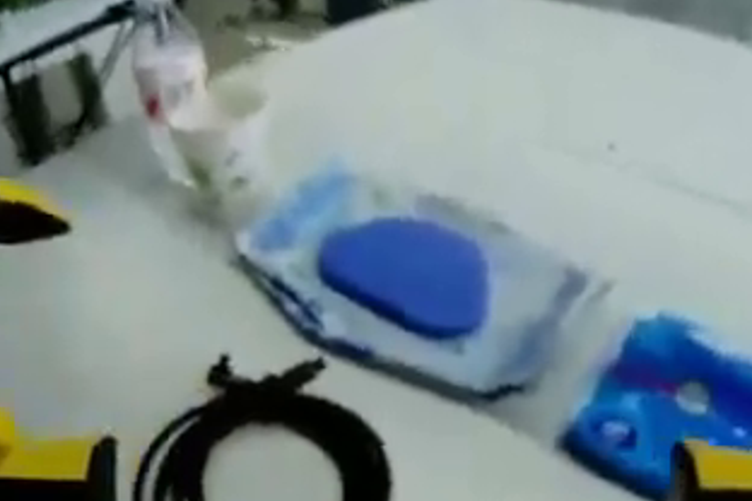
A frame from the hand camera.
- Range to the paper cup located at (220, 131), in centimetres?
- 32.0 centimetres
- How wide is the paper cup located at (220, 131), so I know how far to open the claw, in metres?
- 0.060 metres
